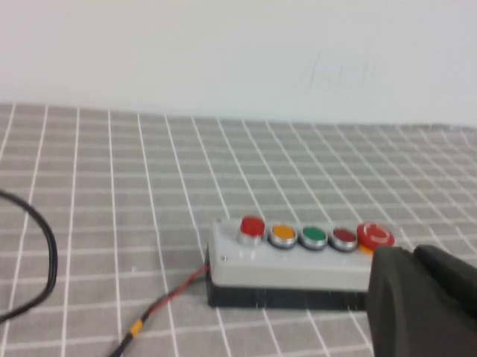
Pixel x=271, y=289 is 3.2 cm above the work surface.
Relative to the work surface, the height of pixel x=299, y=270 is 5.9 cm.
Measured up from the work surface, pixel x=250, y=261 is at 6.4 cm.
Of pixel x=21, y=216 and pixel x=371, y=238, pixel x=21, y=216 is lower.
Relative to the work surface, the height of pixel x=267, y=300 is 1.6 cm.
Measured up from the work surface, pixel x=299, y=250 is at 6.6 cm.
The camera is 36.0 cm above the work surface.
